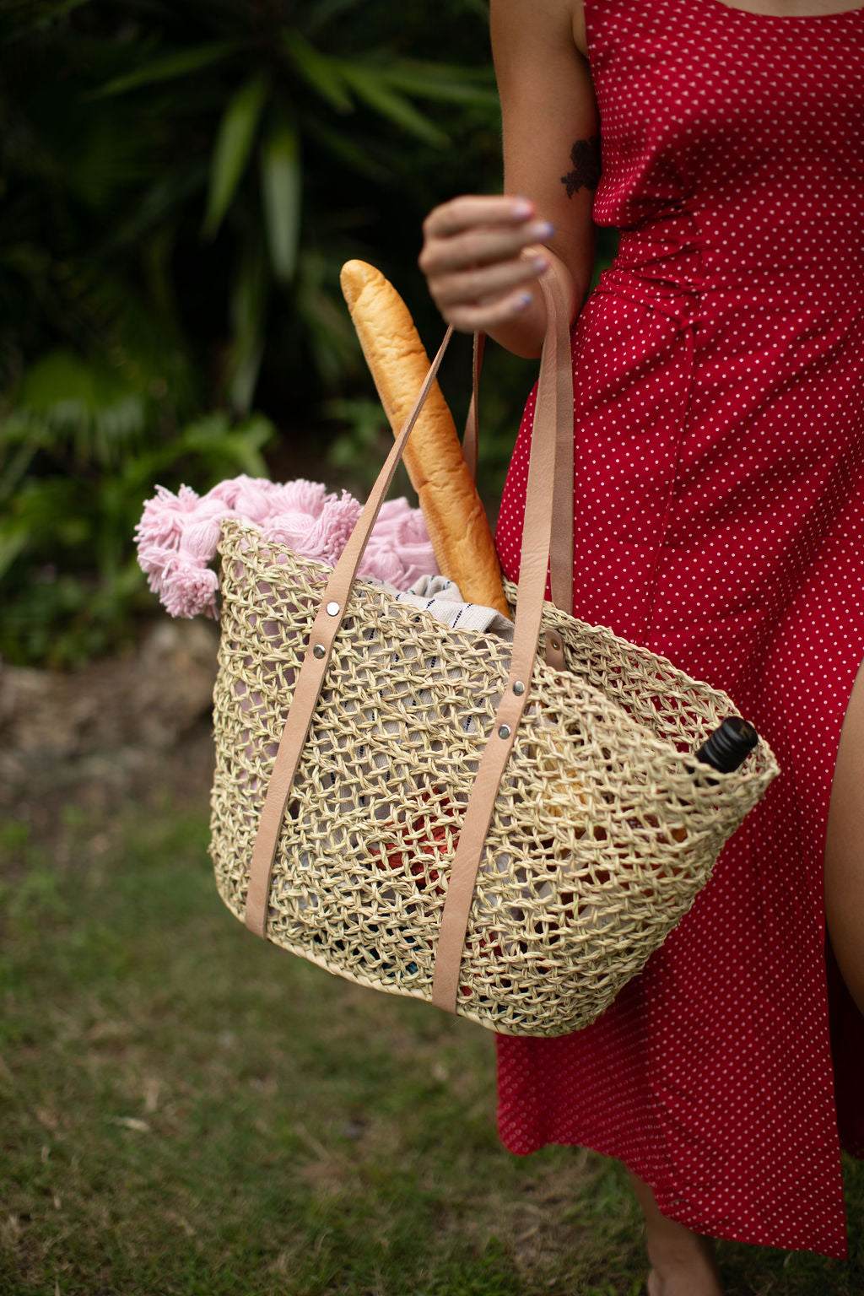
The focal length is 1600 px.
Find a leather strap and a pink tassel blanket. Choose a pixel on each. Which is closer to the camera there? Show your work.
Leather strap: pixel (520, 660), depth ≈ 92.2 cm
Pink tassel blanket: pixel (278, 520), depth ≈ 105.1 cm
Comparison: 92.2 < 105.1
Closer to the camera: leather strap
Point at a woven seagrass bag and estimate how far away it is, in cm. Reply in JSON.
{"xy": [460, 770], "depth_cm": 93.7}
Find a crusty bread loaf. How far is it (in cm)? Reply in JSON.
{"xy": [425, 437], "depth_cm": 105.4}
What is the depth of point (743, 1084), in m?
1.07
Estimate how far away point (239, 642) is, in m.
1.02
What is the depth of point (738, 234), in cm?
96.6
